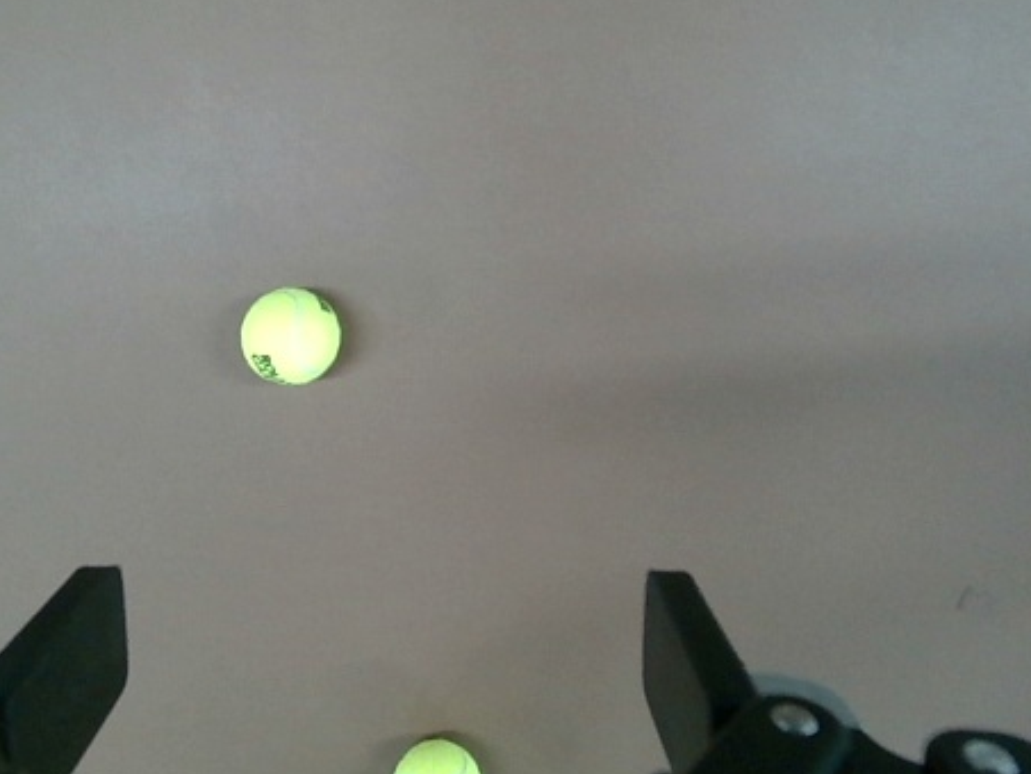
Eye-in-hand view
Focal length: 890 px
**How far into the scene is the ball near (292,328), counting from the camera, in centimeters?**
around 59.6 centimetres

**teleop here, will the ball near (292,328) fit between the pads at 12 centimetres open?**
yes

